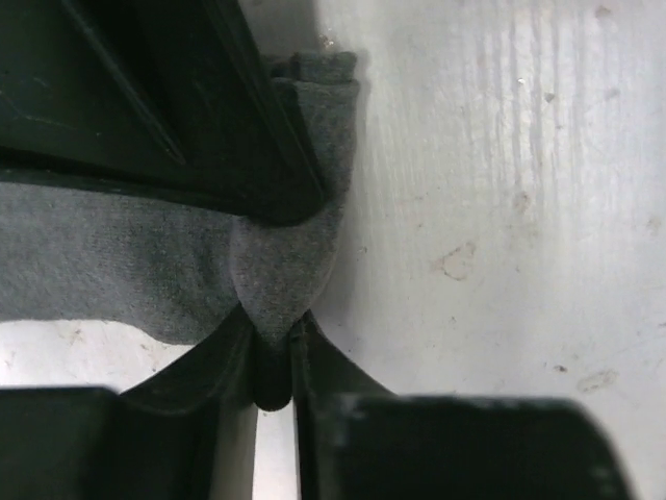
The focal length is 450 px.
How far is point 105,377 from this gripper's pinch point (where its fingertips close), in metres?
0.083

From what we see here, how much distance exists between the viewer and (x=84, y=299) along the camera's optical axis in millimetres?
155

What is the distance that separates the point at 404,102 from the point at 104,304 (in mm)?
121

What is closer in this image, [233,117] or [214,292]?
[233,117]

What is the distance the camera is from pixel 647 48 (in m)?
0.116

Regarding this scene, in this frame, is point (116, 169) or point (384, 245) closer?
point (116, 169)

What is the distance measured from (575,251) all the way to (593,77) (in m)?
0.047

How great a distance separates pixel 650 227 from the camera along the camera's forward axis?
0.130 metres

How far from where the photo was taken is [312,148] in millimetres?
118

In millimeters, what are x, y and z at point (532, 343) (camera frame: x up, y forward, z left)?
(-29, 146, -62)

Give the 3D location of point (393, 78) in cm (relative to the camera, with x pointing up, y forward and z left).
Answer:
(4.6, 12.4, -1.6)

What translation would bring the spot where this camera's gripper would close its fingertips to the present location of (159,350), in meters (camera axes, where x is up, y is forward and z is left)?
(-0.019, 0.016, 0.047)

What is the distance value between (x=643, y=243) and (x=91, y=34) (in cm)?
14.3

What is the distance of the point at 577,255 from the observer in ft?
0.443

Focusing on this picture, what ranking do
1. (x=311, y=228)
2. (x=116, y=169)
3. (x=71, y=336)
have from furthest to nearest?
(x=71, y=336), (x=311, y=228), (x=116, y=169)

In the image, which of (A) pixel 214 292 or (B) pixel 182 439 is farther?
(A) pixel 214 292

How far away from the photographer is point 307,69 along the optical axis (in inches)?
4.72

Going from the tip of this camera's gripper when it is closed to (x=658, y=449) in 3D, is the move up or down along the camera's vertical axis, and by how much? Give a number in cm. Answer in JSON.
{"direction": "down", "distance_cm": 4.6}

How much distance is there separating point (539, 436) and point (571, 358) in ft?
0.426

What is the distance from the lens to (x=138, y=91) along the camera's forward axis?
79mm

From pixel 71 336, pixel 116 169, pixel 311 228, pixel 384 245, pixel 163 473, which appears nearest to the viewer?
pixel 163 473

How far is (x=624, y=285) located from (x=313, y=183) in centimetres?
9.6

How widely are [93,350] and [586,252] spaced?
0.571ft

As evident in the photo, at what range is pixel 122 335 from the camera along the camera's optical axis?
0.538 feet

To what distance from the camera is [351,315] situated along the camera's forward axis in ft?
0.492

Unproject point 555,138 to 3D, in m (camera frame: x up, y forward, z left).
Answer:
(0.030, 0.125, -0.058)

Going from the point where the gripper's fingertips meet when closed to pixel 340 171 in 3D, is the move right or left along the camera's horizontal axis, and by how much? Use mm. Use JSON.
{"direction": "right", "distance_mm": 21}
